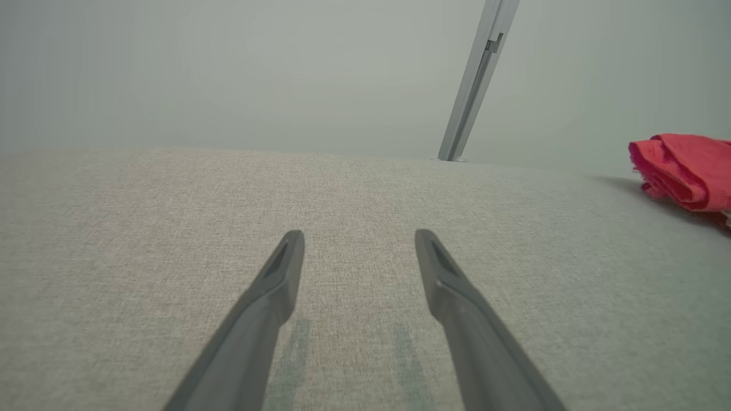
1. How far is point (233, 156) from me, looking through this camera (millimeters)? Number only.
301
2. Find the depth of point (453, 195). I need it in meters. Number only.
0.257
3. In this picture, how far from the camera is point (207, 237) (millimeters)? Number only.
177
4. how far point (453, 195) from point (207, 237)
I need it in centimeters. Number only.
19.9
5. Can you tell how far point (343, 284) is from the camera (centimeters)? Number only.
15.6
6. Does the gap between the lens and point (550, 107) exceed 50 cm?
yes
